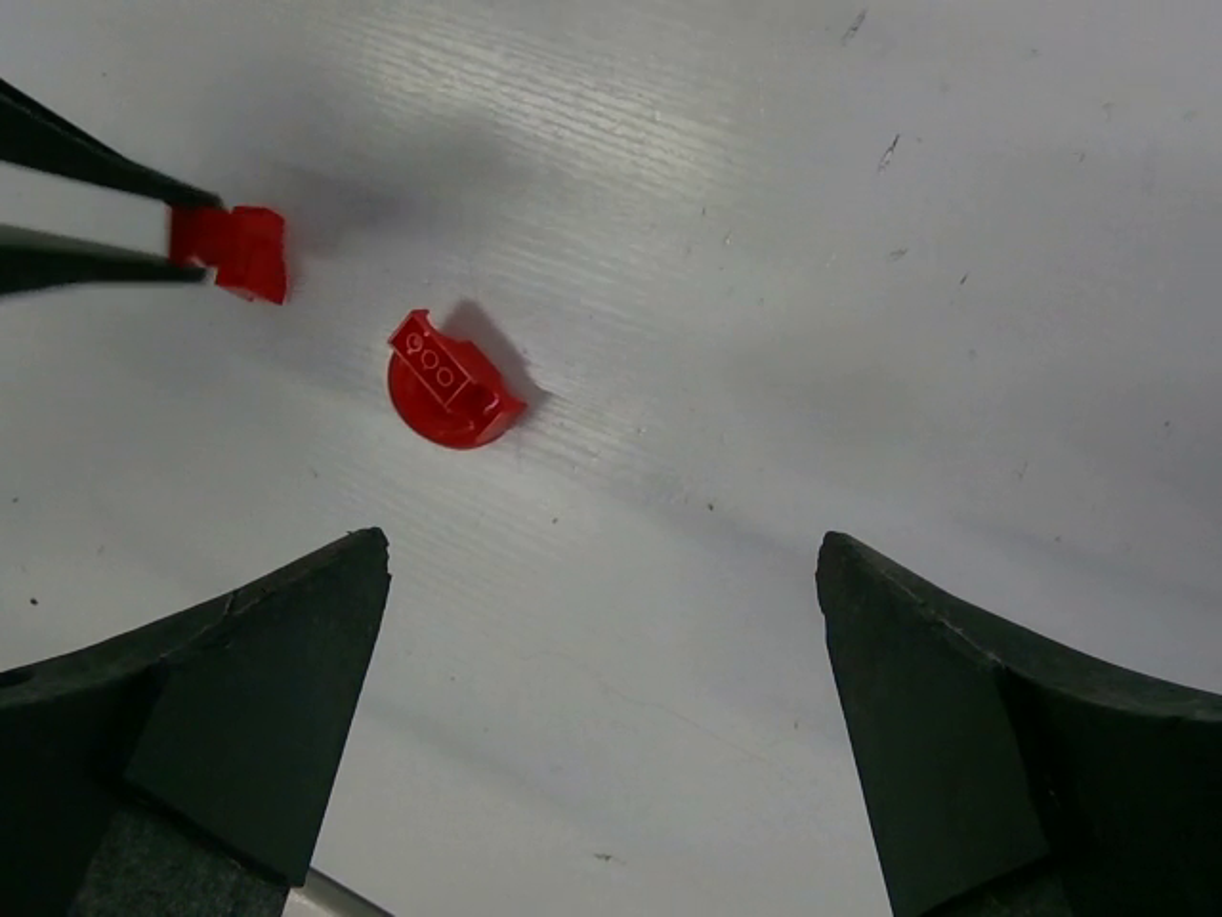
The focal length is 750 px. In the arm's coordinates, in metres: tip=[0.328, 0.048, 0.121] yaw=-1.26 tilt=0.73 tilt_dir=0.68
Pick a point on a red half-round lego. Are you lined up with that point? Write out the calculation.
Red half-round lego: pixel (451, 396)
Spot straight below the gripper: (714, 444)
Error right in the picture ≈ -0.088 m
Error up in the picture ≈ 0.015 m
Picture right, in the arm's axes = (cos(yaw), sin(yaw)) = (cos(-1.26), sin(-1.26)) = (0.306, -0.952)
Picture up, in the arm's axes = (-sin(yaw), cos(yaw)) = (0.952, 0.306)
Move = error right · picture right + error up · picture up = -0.088 · (0.306, -0.952) + 0.015 · (0.952, 0.306) = (-0.013, 0.088) m
New position = tip + move = (0.328, 0.048) + (-0.013, 0.088) = (0.315, 0.136) m
Distance to move = √((-0.013)² + 0.088²) = 0.089 m
Lined up (within 0.02 m)? 0.089 ≥ 0.02, so no
